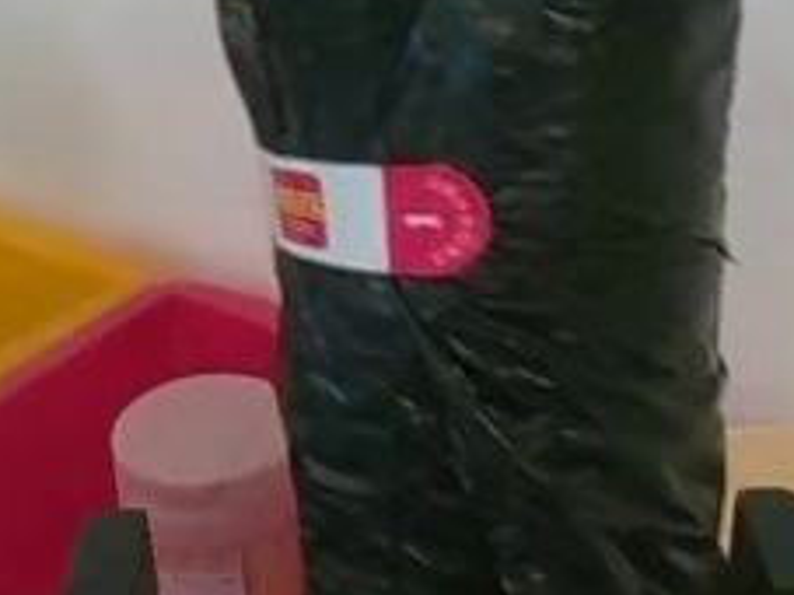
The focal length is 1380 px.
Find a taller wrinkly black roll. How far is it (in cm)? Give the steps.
Pixel: (508, 432)
Endpoints: (254, 115), (726, 106)
Span in pixels = sqrt((726 - 254)^2 + (115 - 106)^2) = 472 px
Physical span: about 4.3 cm
Depth = focal length * physical span / span in pixels = 1380 * 4.3 / 472 = 12.6 cm
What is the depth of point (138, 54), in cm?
46.4
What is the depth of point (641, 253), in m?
0.124
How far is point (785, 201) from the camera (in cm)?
34.9
